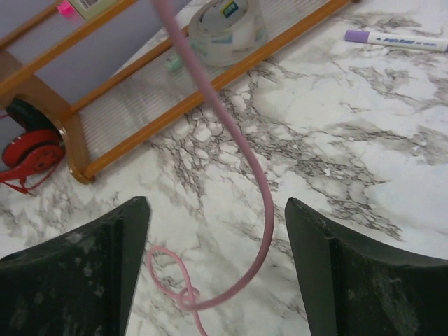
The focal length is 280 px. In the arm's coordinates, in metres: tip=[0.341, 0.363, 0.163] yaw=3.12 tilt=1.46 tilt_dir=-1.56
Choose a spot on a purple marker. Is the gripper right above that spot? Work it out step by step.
Purple marker: pixel (395, 41)
Going straight down, the gripper lands at: (271, 269)
Offset right in the picture ≈ 0.186 m
Offset up in the picture ≈ 0.249 m
Picture right, in the arm's axes = (cos(yaw), sin(yaw)) = (cos(3.12), sin(3.12)) = (-1.000, 0.022)
Picture up, in the arm's axes = (-sin(yaw), cos(yaw)) = (-0.022, -1.000)
Move = offset right * picture right + offset up * picture up = 0.186 * (-1.000, 0.022) + 0.249 * (-0.022, -1.000) = (-0.191, -0.245) m
Target = tip + move = (0.341, 0.363) + (-0.191, -0.245) = (0.150, 0.118) m
Length of the move = sqrt((-0.191)^2 + (-0.245)^2) = 0.311 m
Lined up (within 0.02 m)? 0.311 >= 0.02, so no
